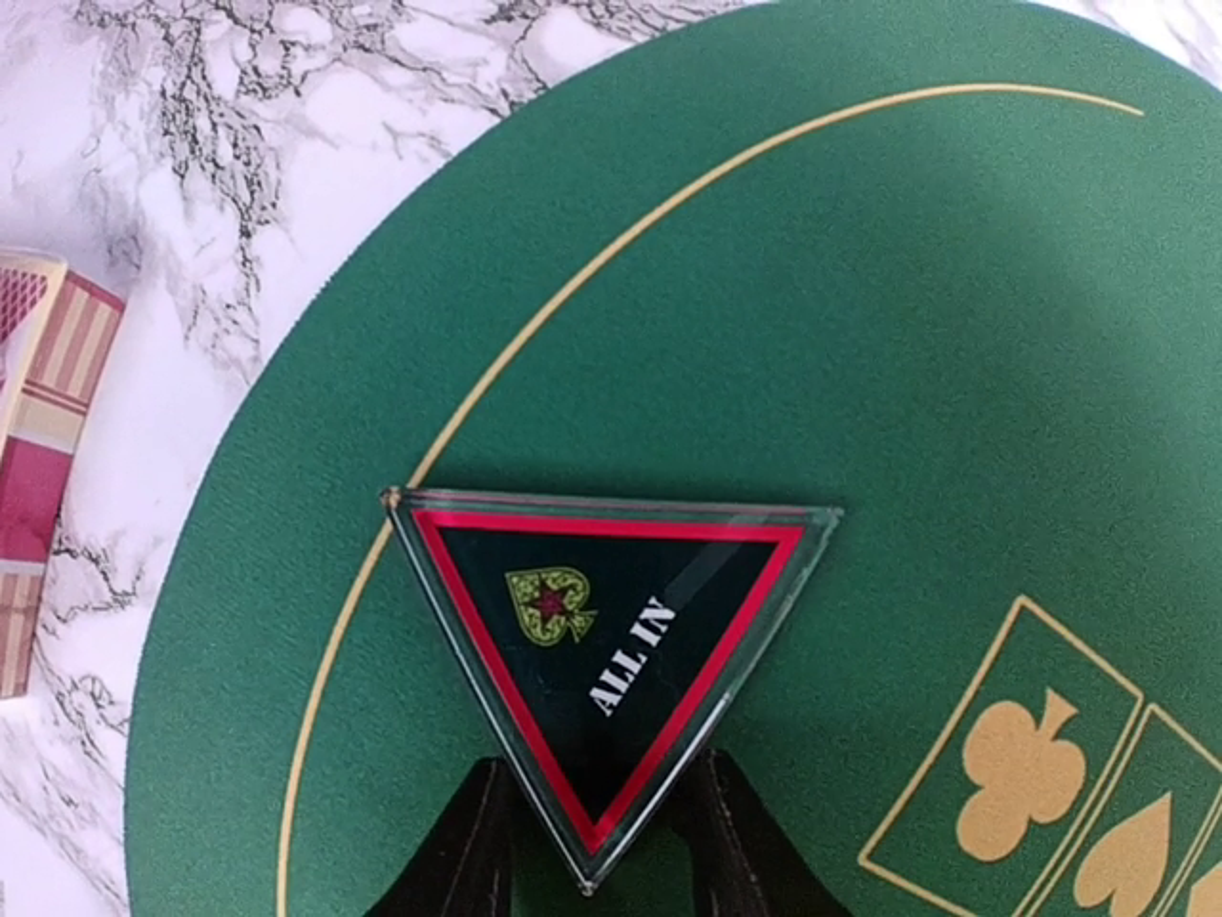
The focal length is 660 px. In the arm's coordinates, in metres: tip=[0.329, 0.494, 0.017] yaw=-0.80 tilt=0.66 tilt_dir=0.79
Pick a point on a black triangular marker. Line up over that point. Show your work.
Black triangular marker: pixel (608, 621)
Going straight down, the gripper lands at: (602, 787)
Gap right in the picture ≈ 0.001 m
Gap up in the picture ≈ 0.027 m
Picture right, in the arm's axes = (cos(yaw), sin(yaw)) = (cos(-0.80), sin(-0.80)) = (0.697, -0.717)
Picture up, in the arm's axes = (-sin(yaw), cos(yaw)) = (0.717, 0.697)
Move = gap right · picture right + gap up · picture up = 0.001 · (0.697, -0.717) + 0.027 · (0.717, 0.697) = (0.020, 0.018) m
Goal = tip + move = (0.329, 0.494) + (0.020, 0.018) = (0.349, 0.512) m
Distance to move = √(0.020² + 0.018²) = 0.027 m
Already lined up (within 0.02 m)? 0.027 ≥ 0.02, so no
